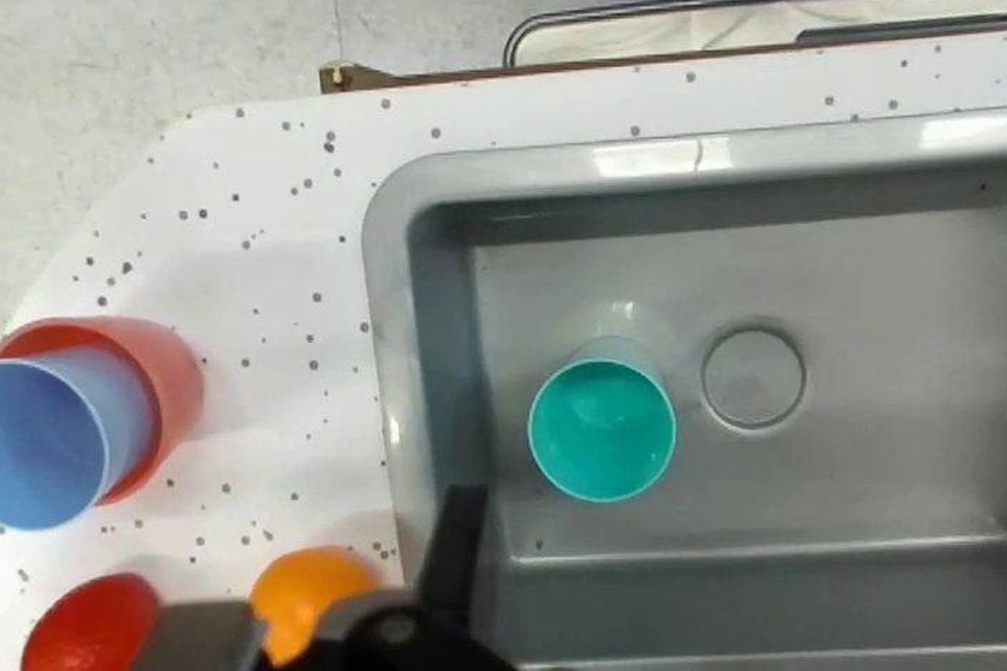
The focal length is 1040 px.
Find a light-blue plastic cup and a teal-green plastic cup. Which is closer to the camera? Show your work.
Light-blue plastic cup: at (30, 443), depth ~ 29.4 cm
Teal-green plastic cup: at (602, 435), depth ~ 34.7 cm
Comparison: 29.4 < 34.7
Answer: light-blue plastic cup
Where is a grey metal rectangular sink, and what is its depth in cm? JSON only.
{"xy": [915, 346], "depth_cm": 38.9}
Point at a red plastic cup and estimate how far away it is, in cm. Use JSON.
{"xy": [174, 380], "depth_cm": 32.2}
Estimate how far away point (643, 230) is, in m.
0.390
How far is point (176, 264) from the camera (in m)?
0.339
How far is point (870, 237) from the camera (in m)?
0.383
